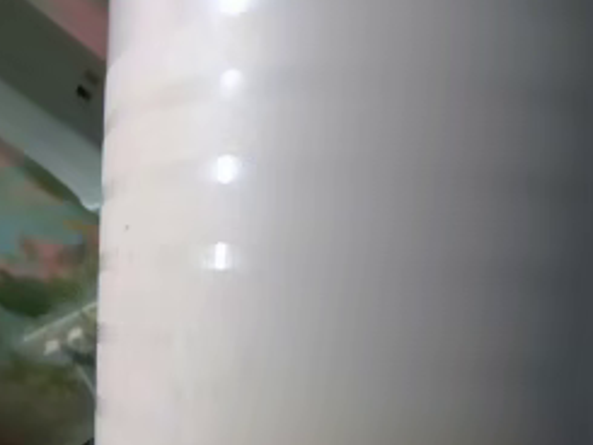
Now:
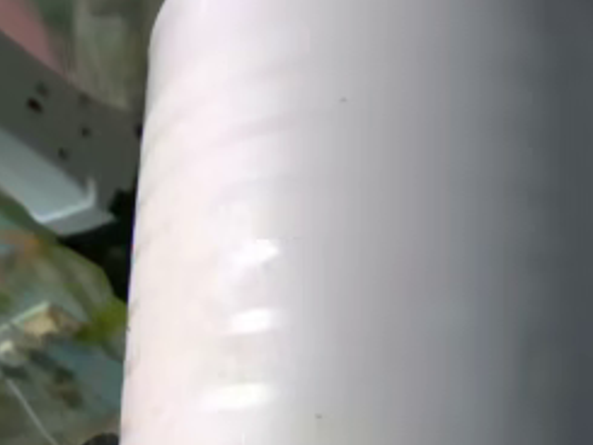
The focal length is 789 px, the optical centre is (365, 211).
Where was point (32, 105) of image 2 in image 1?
[81, 92]
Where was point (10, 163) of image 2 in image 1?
[60, 151]
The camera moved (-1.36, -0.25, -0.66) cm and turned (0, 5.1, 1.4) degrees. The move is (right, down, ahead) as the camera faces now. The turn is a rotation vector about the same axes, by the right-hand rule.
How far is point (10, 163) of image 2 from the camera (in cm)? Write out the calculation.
Same point in image 1: (60, 151)
Lens distortion: small
With the camera's turn undone = (60, 151) rotated by (0, -5.1, -1.4) degrees = (-25, 157)
Parallax in x = -25 - 10 = -35 px
Pixels from centre = -25 - 365 = -390 px
Depth = (focal length * move right - pixels from centre * move ahead) / parallax = (789 * (-1.36) - (-390) * (-0.66)) / (-35) = (-1073.04 - 257.4) / (-35) = -1330.44 / (-35) = 38.0 cm
